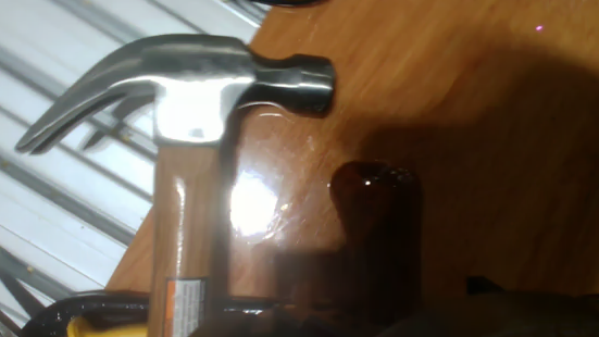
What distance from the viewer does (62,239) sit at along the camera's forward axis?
10.45 inches

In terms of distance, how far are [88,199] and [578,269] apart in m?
0.265

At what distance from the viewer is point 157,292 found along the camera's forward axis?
0.219 meters

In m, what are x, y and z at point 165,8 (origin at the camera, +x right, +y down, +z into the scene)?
(-0.072, -0.086, 0.267)

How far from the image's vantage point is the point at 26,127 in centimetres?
26.6

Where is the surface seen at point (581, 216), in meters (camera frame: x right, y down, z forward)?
(0.150, 0.026, 0.262)

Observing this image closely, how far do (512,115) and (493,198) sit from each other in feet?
0.149

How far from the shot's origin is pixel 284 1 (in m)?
0.262

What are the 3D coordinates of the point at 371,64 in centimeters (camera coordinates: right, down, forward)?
(3.8, -5.6, 26.4)

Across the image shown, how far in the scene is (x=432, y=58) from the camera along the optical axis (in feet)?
0.866

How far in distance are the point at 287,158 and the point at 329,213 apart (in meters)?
0.037

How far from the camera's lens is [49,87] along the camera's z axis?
10.48 inches

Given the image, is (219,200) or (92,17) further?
(92,17)

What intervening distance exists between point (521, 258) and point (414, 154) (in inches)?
3.11

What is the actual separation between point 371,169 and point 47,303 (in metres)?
0.189

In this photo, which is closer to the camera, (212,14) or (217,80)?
(217,80)

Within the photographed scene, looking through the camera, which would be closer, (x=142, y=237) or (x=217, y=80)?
(x=217, y=80)

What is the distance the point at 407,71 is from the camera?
264 mm

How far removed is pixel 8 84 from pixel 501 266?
281 mm

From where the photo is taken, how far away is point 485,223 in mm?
262

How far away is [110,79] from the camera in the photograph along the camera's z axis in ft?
0.686
